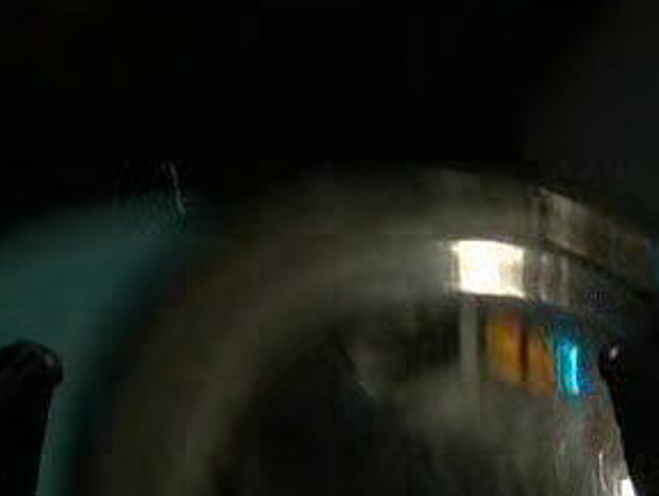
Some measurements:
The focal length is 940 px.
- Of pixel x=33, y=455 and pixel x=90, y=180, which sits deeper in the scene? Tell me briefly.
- I think pixel x=90, y=180.
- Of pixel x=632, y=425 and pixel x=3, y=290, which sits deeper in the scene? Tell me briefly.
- I think pixel x=3, y=290.
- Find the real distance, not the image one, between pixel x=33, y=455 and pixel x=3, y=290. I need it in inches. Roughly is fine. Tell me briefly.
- Looks like 5 in.
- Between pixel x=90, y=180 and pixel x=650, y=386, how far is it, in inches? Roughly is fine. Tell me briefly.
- The distance is about 8 in.
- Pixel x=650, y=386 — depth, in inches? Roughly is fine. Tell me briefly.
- Pixel x=650, y=386 sits about 4 in away.
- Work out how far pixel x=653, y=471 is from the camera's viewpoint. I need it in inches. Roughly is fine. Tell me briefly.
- Somewhere near 4 in.
